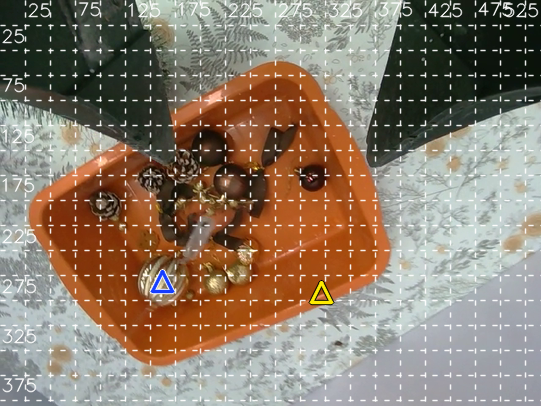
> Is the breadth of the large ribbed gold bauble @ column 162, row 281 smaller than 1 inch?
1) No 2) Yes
1)
